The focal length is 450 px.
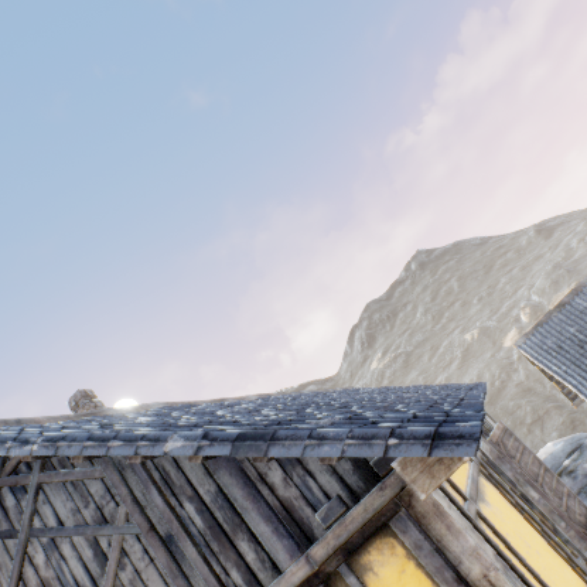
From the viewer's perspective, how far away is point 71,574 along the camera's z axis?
3920 millimetres

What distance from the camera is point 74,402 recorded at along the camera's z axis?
11.2 m

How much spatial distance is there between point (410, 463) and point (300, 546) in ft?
4.38

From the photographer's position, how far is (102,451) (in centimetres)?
315

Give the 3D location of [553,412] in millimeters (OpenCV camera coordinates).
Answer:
(24217, 11050, 39536)

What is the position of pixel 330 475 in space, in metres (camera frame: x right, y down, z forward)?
(0.28, 1.32, 3.17)

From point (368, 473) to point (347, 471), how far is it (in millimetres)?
154

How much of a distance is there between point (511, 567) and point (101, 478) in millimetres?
3374

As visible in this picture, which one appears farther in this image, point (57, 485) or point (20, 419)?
point (20, 419)

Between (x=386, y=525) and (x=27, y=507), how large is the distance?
3233mm

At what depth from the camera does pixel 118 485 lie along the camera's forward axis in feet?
12.6

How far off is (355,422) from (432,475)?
2.78 feet

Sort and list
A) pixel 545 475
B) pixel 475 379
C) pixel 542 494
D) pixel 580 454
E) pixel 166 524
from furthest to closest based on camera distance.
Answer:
1. pixel 475 379
2. pixel 580 454
3. pixel 545 475
4. pixel 542 494
5. pixel 166 524

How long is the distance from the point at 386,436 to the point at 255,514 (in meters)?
1.46

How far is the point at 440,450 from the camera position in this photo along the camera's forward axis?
89.9 inches

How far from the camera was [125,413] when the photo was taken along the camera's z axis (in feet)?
19.7

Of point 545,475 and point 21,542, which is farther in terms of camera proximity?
point 545,475

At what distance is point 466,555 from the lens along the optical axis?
2.97 m

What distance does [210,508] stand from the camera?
350cm

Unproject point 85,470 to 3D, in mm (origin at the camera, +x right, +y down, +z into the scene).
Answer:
(-1777, 1542, 3992)

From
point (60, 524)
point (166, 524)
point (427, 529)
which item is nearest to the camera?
point (427, 529)

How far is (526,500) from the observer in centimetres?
588

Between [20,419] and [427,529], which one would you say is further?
[20,419]
